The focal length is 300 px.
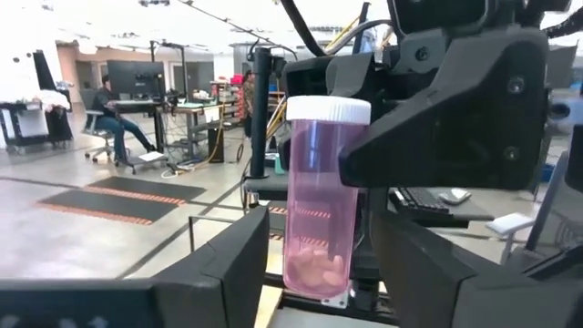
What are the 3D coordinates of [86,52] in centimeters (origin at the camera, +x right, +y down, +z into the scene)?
(-356.4, -196.8, 502.0)

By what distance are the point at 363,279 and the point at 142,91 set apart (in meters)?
4.194

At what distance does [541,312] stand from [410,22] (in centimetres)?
15.4

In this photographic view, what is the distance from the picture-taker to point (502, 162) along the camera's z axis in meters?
0.112

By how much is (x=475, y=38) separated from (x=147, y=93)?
4495 millimetres

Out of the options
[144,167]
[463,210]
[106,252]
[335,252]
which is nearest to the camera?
[335,252]

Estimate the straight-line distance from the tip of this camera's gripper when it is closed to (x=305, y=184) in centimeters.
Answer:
2.2

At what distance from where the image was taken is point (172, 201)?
10.418 ft

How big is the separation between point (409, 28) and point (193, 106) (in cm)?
480.7

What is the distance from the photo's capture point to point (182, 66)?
5.051 metres

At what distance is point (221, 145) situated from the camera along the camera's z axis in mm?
4632

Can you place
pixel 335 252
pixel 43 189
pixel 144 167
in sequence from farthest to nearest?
pixel 144 167
pixel 43 189
pixel 335 252

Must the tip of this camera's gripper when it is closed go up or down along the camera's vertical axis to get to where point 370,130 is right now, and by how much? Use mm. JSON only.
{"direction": "up", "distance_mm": 30}

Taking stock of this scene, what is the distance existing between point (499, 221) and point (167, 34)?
17.733ft

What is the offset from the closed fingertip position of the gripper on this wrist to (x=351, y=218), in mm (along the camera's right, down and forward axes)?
(9, -2, -13)

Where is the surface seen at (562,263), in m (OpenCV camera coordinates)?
(0.425, 0.154, 0.463)

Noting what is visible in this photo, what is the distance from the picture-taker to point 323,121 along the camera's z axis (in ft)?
0.290

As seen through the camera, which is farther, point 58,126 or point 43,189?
point 58,126

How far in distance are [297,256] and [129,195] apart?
3.690 meters

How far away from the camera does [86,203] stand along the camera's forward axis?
9.986 ft

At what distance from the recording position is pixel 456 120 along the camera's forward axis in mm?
104

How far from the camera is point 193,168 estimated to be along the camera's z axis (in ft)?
13.946

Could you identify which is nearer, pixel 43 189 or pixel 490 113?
pixel 490 113

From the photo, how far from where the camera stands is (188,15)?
490.8cm

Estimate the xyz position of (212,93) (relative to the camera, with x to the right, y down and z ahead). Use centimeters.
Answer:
(-142.5, -128.4, 515.8)

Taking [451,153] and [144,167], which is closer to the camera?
[451,153]

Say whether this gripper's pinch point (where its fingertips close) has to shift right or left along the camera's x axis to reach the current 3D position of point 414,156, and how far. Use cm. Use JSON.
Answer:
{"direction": "right", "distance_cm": 3.0}
